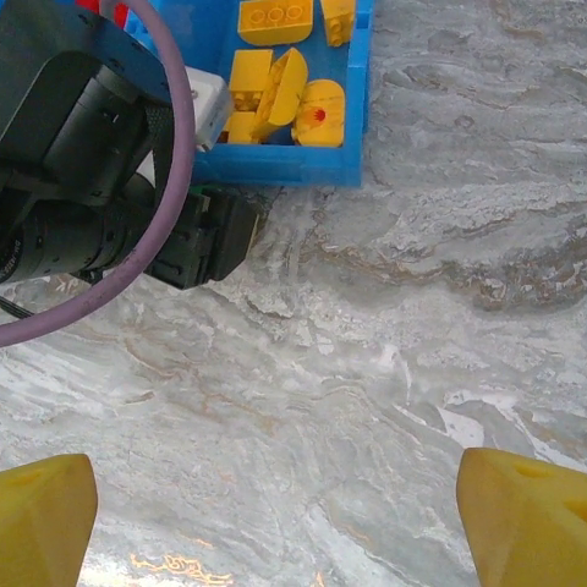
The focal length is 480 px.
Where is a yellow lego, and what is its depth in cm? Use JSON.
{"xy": [268, 23], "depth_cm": 40.3}
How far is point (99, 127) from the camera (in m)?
0.185
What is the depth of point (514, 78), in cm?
37.5
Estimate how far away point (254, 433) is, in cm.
34.8
